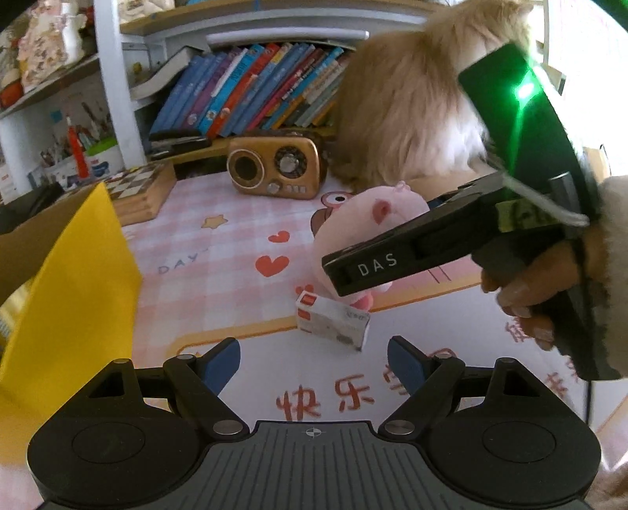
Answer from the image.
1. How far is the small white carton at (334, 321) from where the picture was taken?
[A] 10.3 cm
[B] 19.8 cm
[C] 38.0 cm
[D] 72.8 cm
B
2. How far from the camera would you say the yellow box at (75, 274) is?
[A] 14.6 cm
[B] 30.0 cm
A
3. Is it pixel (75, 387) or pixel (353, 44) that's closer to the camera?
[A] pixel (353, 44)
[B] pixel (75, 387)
B
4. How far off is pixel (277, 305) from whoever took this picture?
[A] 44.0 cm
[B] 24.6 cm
B
